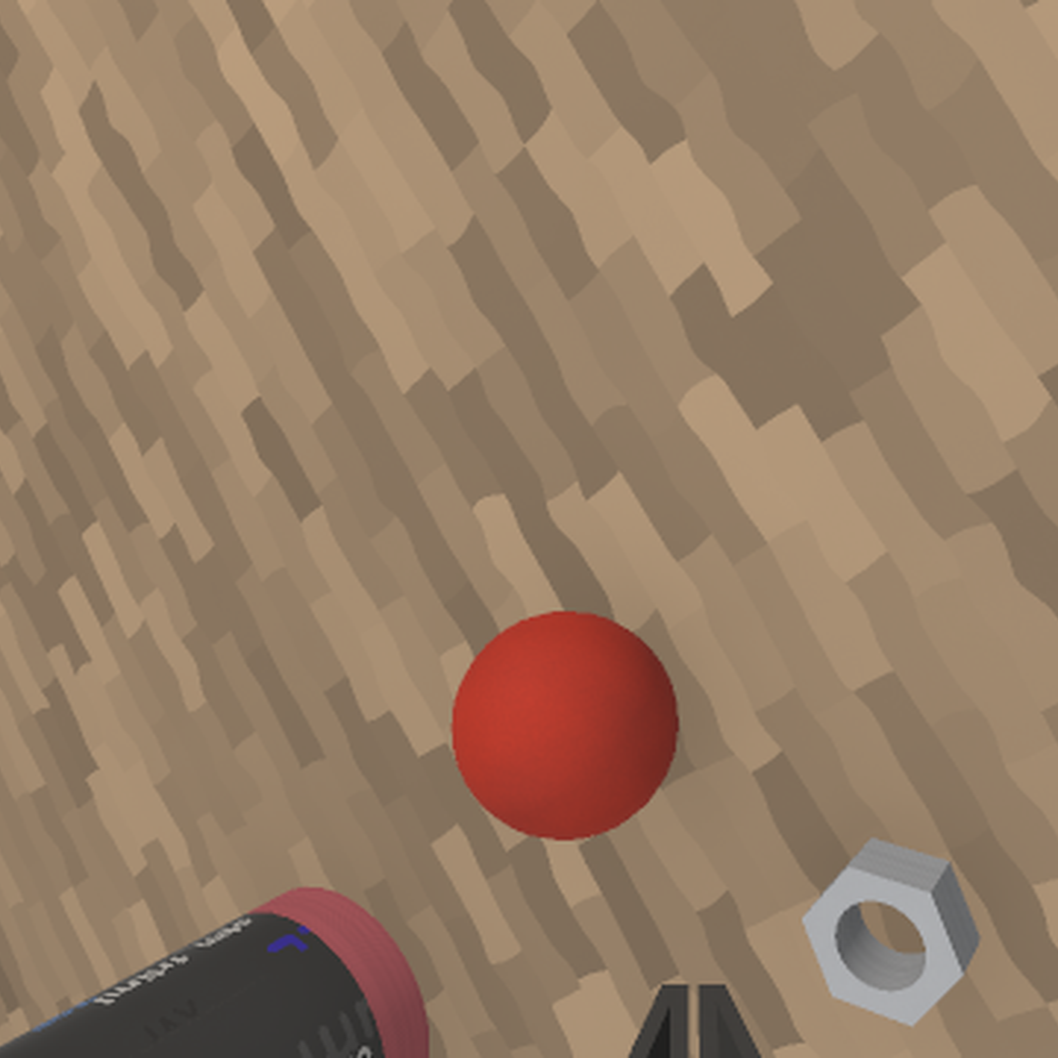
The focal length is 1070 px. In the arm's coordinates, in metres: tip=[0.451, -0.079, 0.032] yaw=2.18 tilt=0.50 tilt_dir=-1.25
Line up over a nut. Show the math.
Nut: pixel (871, 959)
Going straight down, the gripper lands at: (905, 770)
Offset right in the picture ≈ -0.004 m
Offset up in the picture ≈ -0.035 m
Picture right, in the arm's axes = (cos(yaw), sin(yaw)) = (cos(2.18), sin(2.18)) = (-0.572, 0.820)
Picture up, in the arm's axes = (-sin(yaw), cos(yaw)) = (-0.820, -0.572)
Move = offset right × picture right + offset up × picture up = -0.004 × (-0.572, 0.820) + (-0.035) × (-0.820, -0.572) = (0.031, 0.017) m
Goal = tip + move = (0.451, -0.079) + (0.031, 0.017) = (0.482, -0.062) m
Distance to move = √(0.031² + 0.017²) = 0.035 m
Lined up already (within 0.02 m)? 0.035 ≥ 0.02, so no
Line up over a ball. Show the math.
Ball: pixel (565, 724)
Going straight down, the gripper lands at: (905, 770)
Offset right in the picture ≈ -0.048 m
Offset up in the picture ≈ 0.013 m
Picture right, in the arm's axes = (cos(yaw), sin(yaw)) = (cos(2.18), sin(2.18)) = (-0.572, 0.820)
Picture up, in the arm's axes = (-sin(yaw), cos(yaw)) = (-0.820, -0.572)
Move = offset right × picture right + offset up × picture up = -0.048 × (-0.572, 0.820) + 0.013 × (-0.820, -0.572) = (0.017, -0.047) m
Goal = tip + move = (0.451, -0.079) + (0.017, -0.047) = (0.468, -0.126) m
Distance to move = √(0.017² + (-0.047)²) = 0.050 m
Lined up already (within 0.02 m)? 0.050 ≥ 0.02, so no
